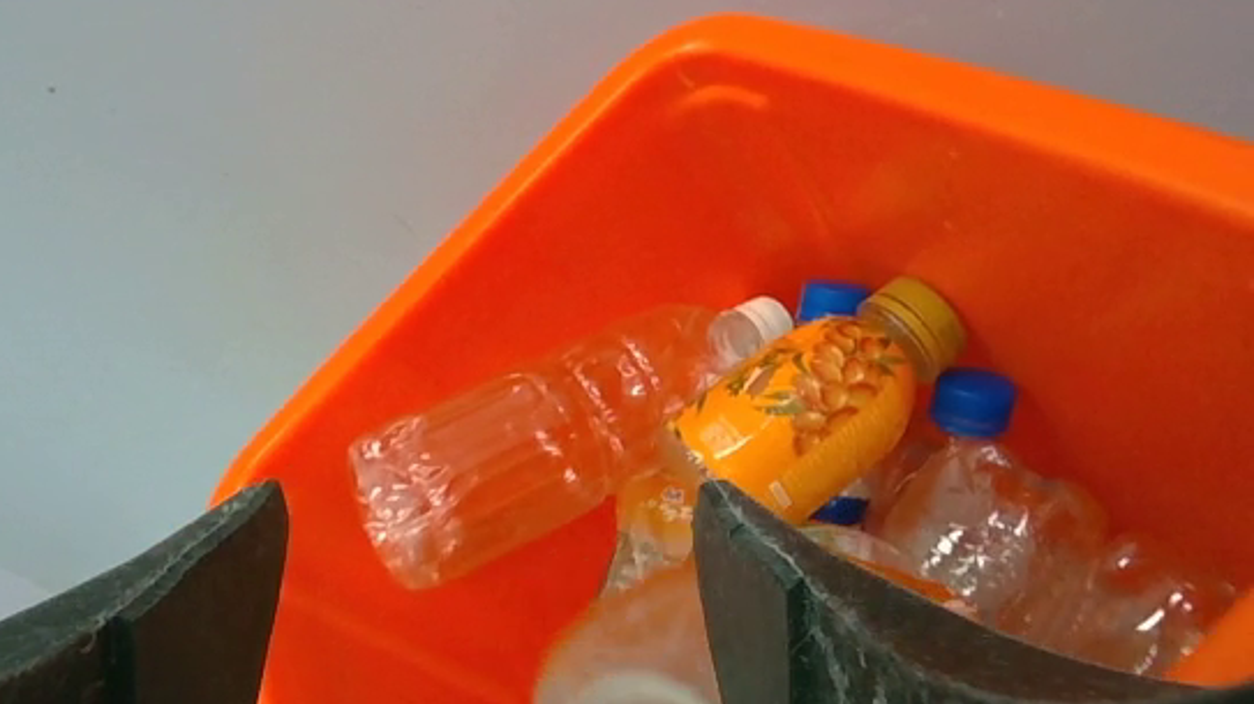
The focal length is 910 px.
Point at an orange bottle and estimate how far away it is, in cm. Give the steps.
Pixel: (816, 409)
Opposite edges: (779, 341), (873, 461)
Apparent span = √((873 − 779)² + (461 − 341)²) = 152 px
Physical span ≈ 5.3 cm
Distance from the camera = focal length × physical span ÷ apparent span = 910 × 5.3 ÷ 152 = 31.7 cm
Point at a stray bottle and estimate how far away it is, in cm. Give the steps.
Pixel: (481, 474)
Opposite edges: (549, 359), (608, 494)
Apparent span = √((608 − 549)² + (494 − 359)²) = 147 px
Physical span ≈ 6.0 cm
Distance from the camera = focal length × physical span ÷ apparent span = 910 × 6.0 ÷ 147 = 37.1 cm
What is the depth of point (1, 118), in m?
0.471
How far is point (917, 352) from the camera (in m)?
0.317
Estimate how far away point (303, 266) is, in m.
0.553
